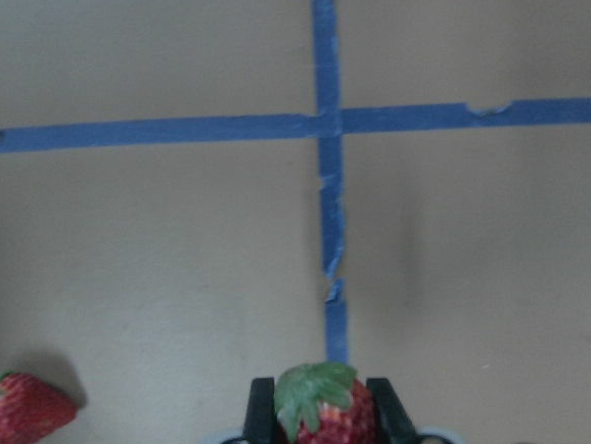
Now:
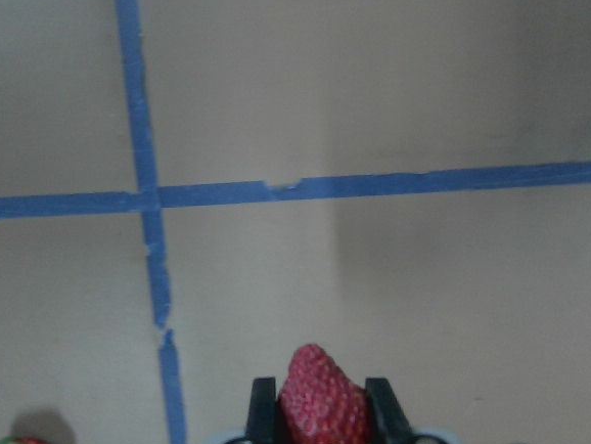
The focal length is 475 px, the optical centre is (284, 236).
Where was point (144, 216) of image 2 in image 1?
[321, 143]
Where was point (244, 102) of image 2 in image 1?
[449, 10]
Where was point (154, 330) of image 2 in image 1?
[323, 279]
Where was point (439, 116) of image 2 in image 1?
out of view
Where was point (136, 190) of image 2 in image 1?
[314, 112]
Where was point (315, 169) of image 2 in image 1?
[528, 89]
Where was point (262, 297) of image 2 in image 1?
[453, 242]
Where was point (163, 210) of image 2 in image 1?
[344, 136]
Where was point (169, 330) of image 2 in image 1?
[339, 280]
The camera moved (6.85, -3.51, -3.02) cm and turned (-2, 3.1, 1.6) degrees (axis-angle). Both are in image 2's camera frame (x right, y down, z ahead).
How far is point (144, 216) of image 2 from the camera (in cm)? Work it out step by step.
In image 1: (321, 143)
Lens distortion: small
Corrected for the turn = (321, 143) rotated by (2, -3.1, -1.6) degrees = (293, 125)
Parallax in x = 293 - 144 = 149 px
Pixels from centre = 293 - 284 = 9 px
Depth = (focal length · move right - pixels from centre · move ahead) / parallax = (475 · 6.85 - 9 · (-3.02)) / 149 = (3253.75 - (-27.18)) / 149 = 3280.93 / 149 = 22.0 cm
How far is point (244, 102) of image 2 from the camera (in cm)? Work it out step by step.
In image 1: (449, 10)
Lens distortion: small
Corrected for the turn = (449, 10) rotated by (2, -3.1, -1.6) degrees = (417, -11)
Parallax in x = 417 - 244 = 173 px
Pixels from centre = 417 - 284 = 133 px
Depth = (focal length · move right - pixels from centre · move ahead) / parallax = (475 · 6.85 - 133 · (-3.02)) / 173 = (3253.75 - (-401.66)) / 173 = 3655.41 / 173 = 21.1 cm
